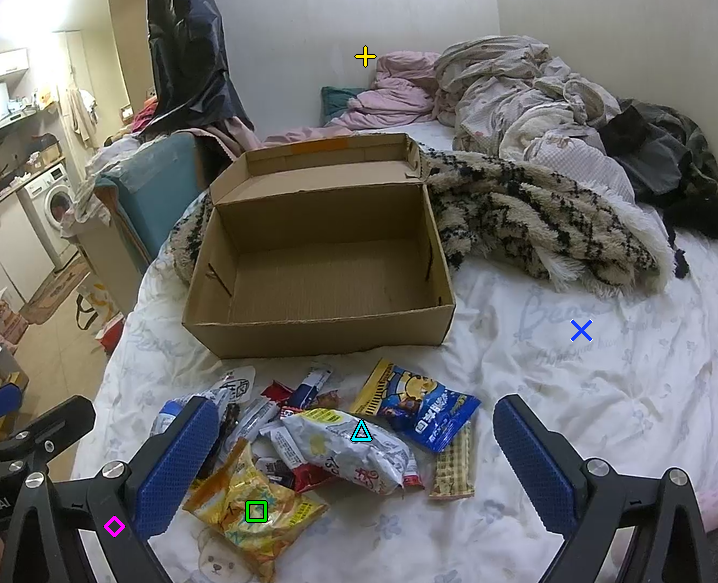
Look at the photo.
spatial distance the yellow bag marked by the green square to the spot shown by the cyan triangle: 4.2 in.
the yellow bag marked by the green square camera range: 8.0 in.
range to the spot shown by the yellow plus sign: 54.9 in.
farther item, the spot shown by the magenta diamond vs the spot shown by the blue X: The spot shown by the blue X.
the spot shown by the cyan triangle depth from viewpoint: 9.3 in.
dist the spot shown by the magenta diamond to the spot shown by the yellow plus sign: 72.8 in.
